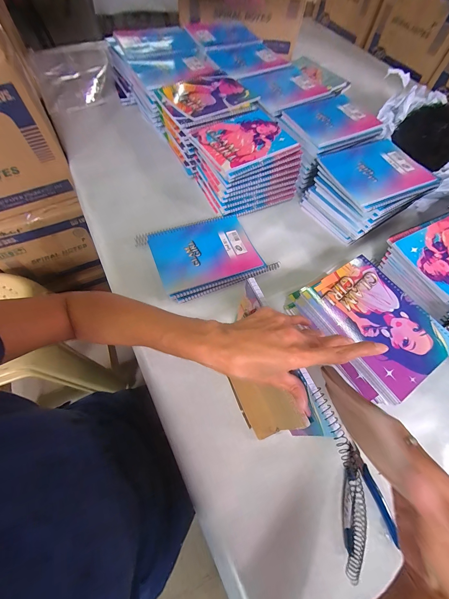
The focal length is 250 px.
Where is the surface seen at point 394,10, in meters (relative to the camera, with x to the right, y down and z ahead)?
(0.689, -1.172, 1.000)

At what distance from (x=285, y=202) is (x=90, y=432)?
0.60m

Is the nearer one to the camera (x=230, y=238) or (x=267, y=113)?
(x=230, y=238)

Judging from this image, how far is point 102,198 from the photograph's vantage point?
55.2 centimetres

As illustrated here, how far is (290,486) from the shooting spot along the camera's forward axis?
34.4 cm

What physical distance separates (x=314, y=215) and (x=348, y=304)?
0.976 ft

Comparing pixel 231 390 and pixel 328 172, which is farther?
pixel 328 172

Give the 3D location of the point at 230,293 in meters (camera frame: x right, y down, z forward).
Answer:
(0.013, -0.013, 0.494)

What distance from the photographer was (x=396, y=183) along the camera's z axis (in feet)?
1.63

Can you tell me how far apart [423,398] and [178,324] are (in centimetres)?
43.1

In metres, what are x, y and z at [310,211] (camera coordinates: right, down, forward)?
(0.212, -0.217, 0.606)

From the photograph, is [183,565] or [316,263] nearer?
[316,263]

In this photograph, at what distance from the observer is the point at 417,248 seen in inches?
18.11

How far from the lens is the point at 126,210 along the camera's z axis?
0.54 m

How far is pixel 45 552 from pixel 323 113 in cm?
84.9

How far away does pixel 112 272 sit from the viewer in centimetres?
50.2

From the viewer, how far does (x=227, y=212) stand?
1.861 feet

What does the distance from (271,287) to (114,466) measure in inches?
15.06

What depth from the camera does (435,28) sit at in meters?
0.87

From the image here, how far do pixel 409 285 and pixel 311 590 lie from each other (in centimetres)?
48.9

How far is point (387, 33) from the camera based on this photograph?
41.18 inches

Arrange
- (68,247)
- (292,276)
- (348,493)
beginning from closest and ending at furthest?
(348,493)
(292,276)
(68,247)

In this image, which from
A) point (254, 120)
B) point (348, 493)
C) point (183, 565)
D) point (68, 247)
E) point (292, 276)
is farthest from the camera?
point (183, 565)
